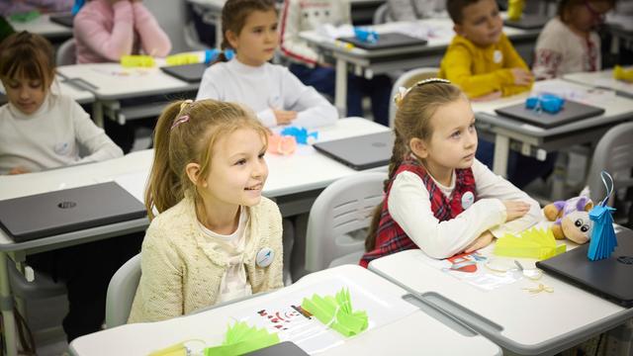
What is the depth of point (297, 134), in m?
2.979
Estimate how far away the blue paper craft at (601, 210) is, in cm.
193.7
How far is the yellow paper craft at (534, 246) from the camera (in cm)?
200.6
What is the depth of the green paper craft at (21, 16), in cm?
544.1
